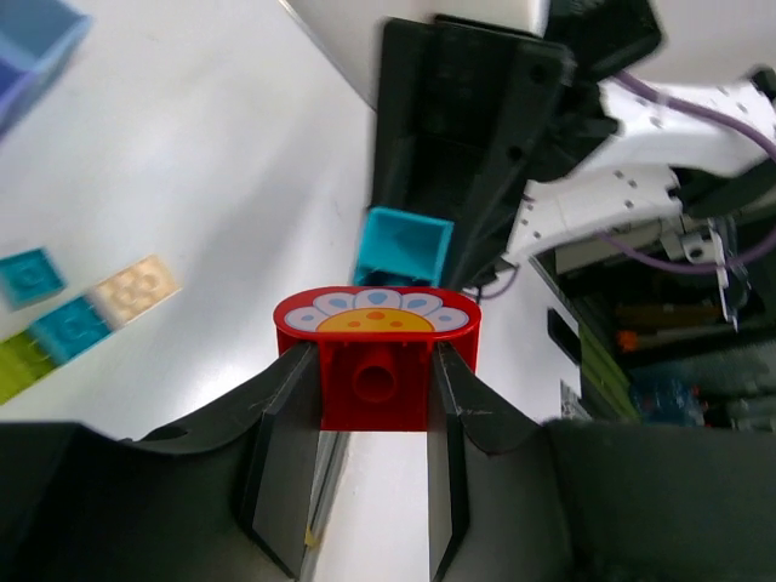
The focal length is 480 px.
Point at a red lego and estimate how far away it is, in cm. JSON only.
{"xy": [376, 334], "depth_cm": 13.1}
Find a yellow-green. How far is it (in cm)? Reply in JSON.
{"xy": [26, 364], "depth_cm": 28.4}
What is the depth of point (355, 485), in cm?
49.1
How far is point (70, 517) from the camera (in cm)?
3.5
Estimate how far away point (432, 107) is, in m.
0.23
